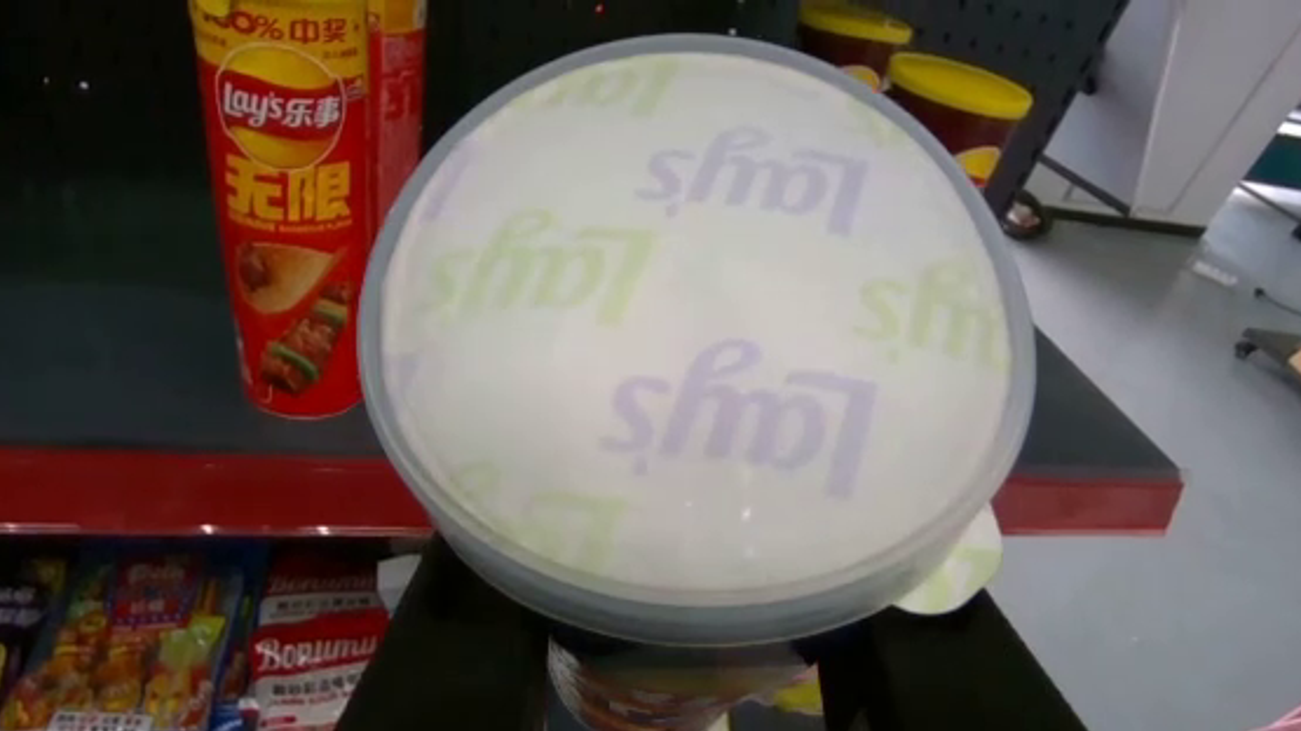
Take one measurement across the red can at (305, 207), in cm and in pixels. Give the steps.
Physical size ≈ 6.4 cm
Endpoints: (219, 210), (371, 205)
Apparent size = √((371 − 219)² + (210 − 205)²) = 152 px
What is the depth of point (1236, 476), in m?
2.292
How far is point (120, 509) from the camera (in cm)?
36.6
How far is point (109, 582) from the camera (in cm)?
72.4
